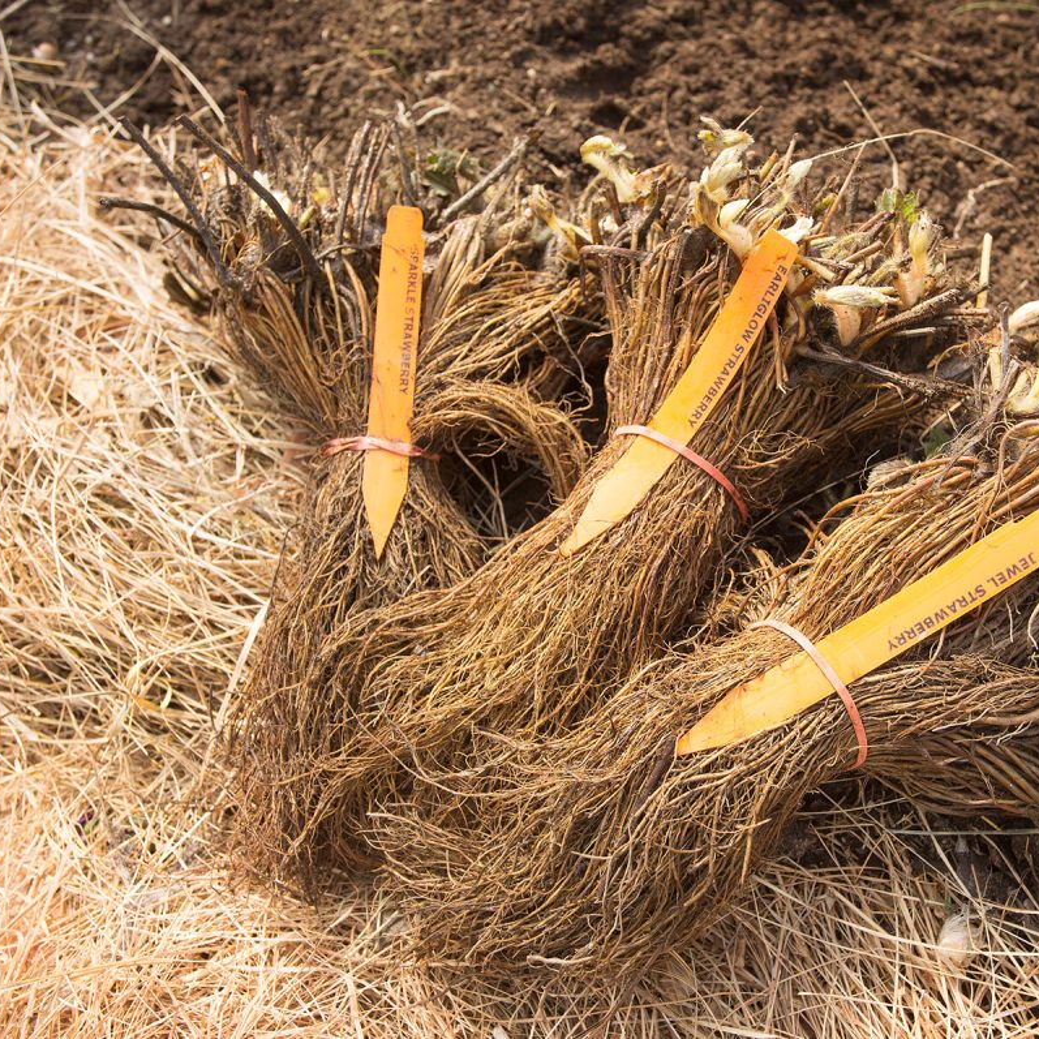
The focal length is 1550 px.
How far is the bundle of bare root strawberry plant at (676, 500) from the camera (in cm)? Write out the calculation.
Edges: (728, 129), (348, 871)
Actual size ~ 31.6 cm
Size in the image = sqrt((728 - 348)**2 + (871 - 129)**2) = 834 px
Distance = focal length * actual size / size in the image = 1550 * 31.6 / 834 = 58.7 cm
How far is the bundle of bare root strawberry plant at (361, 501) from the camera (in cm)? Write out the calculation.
Edges: (132, 128), (289, 878)
Actual size ~ 31.2 cm
Size in the image = sqrt((289 - 132)**2 + (878 - 128)**2) = 766 px
Distance = focal length * actual size / size in the image = 1550 * 31.2 / 766 = 63.1 cm
